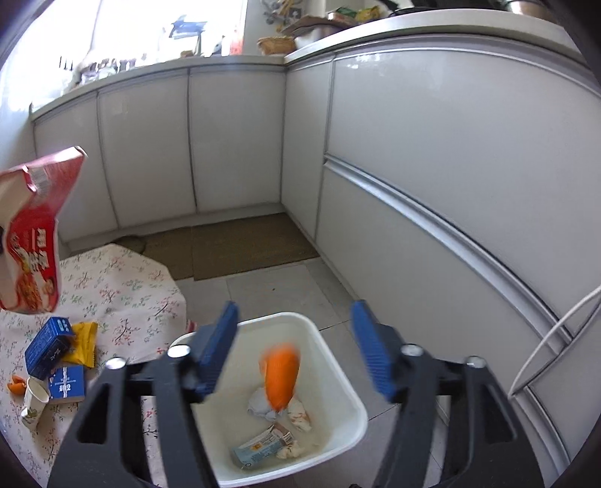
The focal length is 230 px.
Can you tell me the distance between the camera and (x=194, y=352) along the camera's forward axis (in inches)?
2.86

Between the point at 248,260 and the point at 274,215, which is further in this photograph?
the point at 274,215

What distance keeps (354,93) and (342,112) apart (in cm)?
6.9

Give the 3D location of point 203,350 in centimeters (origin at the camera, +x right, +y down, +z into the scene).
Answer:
(-3.3, 3.7, 7.3)

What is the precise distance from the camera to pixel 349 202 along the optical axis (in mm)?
573

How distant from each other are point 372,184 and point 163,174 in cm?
81.2

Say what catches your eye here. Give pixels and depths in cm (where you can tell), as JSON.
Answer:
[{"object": "paper cup", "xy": [33, 404]}, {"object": "orange peel", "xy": [281, 377]}, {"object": "floral-cloth table", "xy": [124, 285], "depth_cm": 38.0}, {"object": "yellow wrapper", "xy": [85, 344]}, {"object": "blue box", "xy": [47, 344]}, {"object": "white cable", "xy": [556, 326]}]

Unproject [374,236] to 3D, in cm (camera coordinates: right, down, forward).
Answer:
(17.9, -2.6, 50.2)

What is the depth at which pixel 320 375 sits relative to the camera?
309mm

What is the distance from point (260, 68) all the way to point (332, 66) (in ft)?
1.299

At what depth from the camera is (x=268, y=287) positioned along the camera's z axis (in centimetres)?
75.1

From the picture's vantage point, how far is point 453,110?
0.244 meters

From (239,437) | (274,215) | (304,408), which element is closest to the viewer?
(239,437)

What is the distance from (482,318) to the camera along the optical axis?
0.839 feet

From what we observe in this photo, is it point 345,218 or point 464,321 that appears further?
point 345,218

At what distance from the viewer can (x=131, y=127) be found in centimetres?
64.8

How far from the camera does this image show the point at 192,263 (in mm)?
823

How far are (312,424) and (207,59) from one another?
45.78 inches
